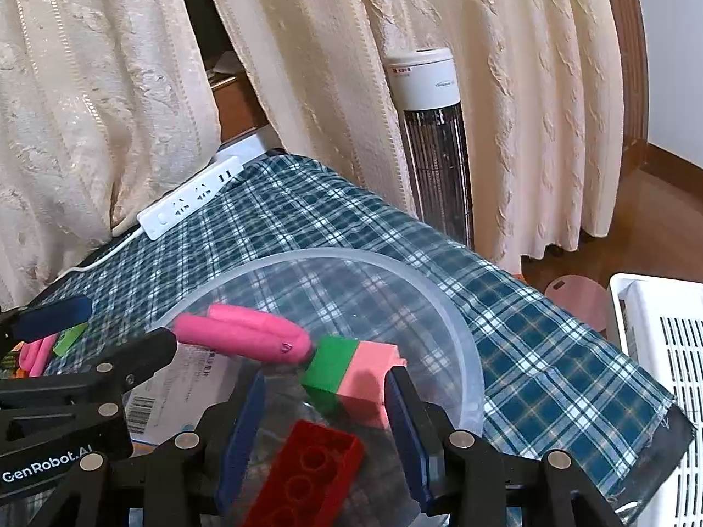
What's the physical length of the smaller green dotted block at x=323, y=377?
38 mm
